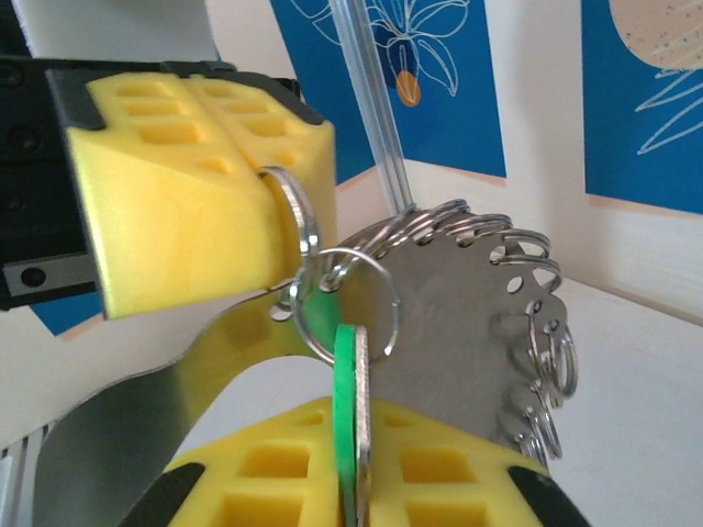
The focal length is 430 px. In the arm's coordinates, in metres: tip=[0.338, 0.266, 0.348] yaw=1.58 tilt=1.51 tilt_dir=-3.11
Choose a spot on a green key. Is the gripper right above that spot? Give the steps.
Green key: at (349, 396)
Spot straight below the gripper: (355, 417)
Offset right in the image ~ 0.008 m
Offset up in the image ~ -0.021 m (measured parallel to the ground, though from here the point appears above the landing spot)
Image right, in the arm's axes = (cos(yaw), sin(yaw)) = (cos(1.58), sin(1.58)) = (-0.009, 1.000)
Image up, in the arm's axes = (-sin(yaw), cos(yaw)) = (-1.000, -0.009)
Move = offset right * image right + offset up * image up = 0.008 * (-0.009, 1.000) + (-0.021) * (-1.000, -0.009) = (0.021, 0.008) m
New position = tip + move = (0.338, 0.266) + (0.021, 0.008) = (0.359, 0.274) m
Distance to move = sqrt(0.021**2 + 0.008**2) = 0.022 m
Lined up (within 0.02 m)? 0.022 >= 0.02, so no
